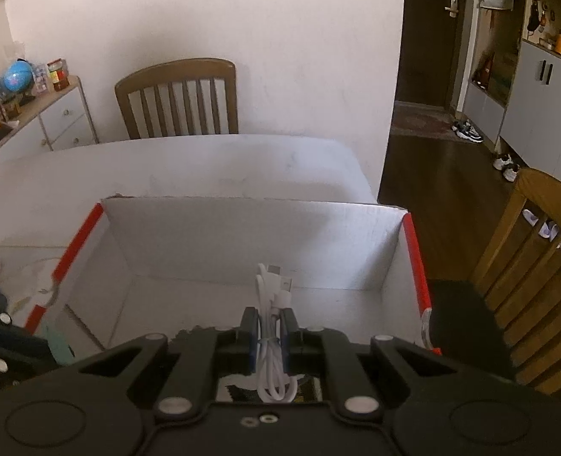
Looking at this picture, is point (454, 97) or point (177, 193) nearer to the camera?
point (177, 193)

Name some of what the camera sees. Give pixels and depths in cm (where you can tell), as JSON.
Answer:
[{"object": "white worktop", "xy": [200, 163], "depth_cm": 50.9}, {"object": "shallow white cardboard box", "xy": [234, 230], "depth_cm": 27.8}, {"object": "bundled white cable", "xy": [271, 290]}]

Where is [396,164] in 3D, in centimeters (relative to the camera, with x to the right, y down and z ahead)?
(75.0, -41.1, 192.4)

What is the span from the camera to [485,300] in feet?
2.134

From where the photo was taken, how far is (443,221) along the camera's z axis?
1.539 m

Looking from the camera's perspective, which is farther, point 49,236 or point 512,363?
point 512,363

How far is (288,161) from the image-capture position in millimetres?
503

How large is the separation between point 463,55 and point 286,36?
85.29 inches

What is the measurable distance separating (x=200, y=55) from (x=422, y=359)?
122.3cm

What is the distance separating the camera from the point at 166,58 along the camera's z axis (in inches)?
40.69

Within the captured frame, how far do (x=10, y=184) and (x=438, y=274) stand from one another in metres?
1.570

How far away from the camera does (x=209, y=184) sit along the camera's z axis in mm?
464

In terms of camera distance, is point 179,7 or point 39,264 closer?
point 39,264

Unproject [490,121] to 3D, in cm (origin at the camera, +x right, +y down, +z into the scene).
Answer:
(170.2, -87.8, 205.3)

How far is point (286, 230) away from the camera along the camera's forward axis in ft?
0.894

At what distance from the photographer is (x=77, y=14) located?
85.1 cm

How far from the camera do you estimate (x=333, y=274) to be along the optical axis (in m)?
0.304

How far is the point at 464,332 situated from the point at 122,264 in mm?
680
